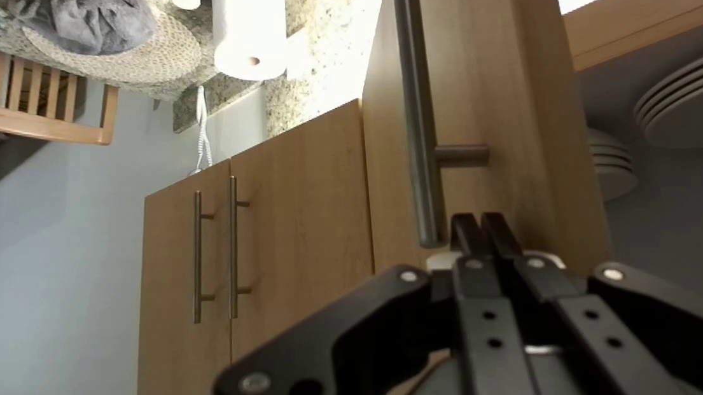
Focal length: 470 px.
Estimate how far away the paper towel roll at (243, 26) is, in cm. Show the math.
Actual span ≈ 15.1 cm
Opposite edges: (213, 27), (285, 25)
Apparent span = √((285 - 213)² + (27 - 25)²) = 72 px
Distance = focal length × actual span / apparent span = 470 × 15.1 / 72 = 98.6 cm
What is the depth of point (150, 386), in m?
0.774
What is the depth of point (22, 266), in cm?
214.3
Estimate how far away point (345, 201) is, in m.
0.570
